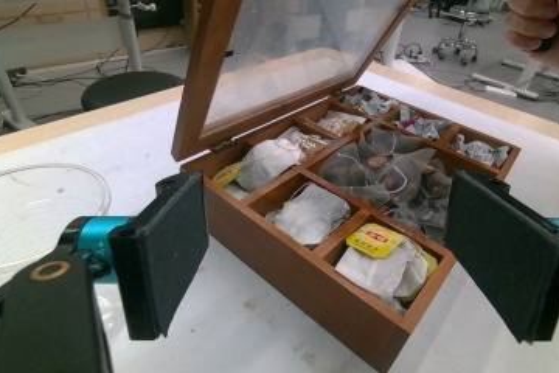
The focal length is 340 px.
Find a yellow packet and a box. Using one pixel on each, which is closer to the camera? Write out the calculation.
Yellow packet: at (374, 240), depth ≈ 21.5 cm
Box: at (300, 45), depth ≈ 26.1 cm
Depths: 21.5 < 26.1
Answer: yellow packet
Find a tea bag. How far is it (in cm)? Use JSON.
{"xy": [314, 213], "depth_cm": 22.7}
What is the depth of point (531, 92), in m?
2.619
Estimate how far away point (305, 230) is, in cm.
21.6
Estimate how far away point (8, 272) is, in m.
0.126
